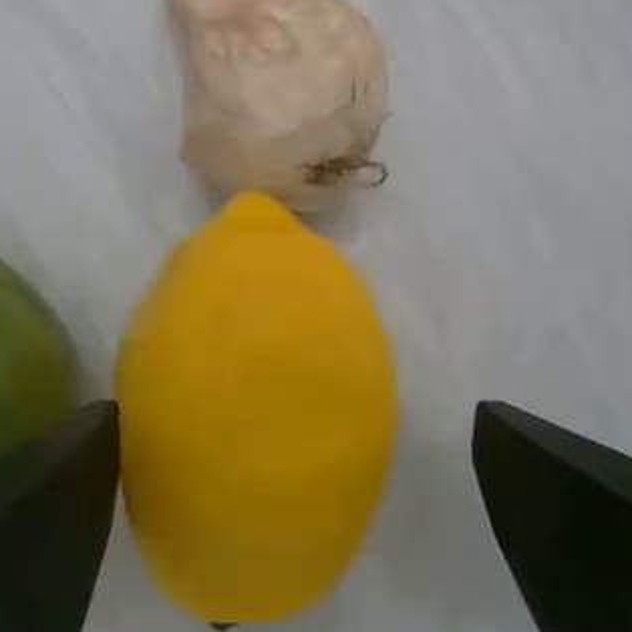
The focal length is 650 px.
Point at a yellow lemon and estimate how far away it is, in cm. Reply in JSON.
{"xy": [258, 421], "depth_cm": 9.8}
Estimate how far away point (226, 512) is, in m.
0.10
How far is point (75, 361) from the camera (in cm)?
13.5
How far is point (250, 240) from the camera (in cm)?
10.7
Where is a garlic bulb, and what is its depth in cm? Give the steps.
Location: (268, 79)
Endpoints: (181, 98), (386, 69)
Apparent size = √((386 − 181)² + (98 − 69)²) = 207 px
True size ≈ 3.7 cm
Distance = focal length × true size ÷ apparent size = 650 × 3.7 ÷ 207 = 11.6 cm
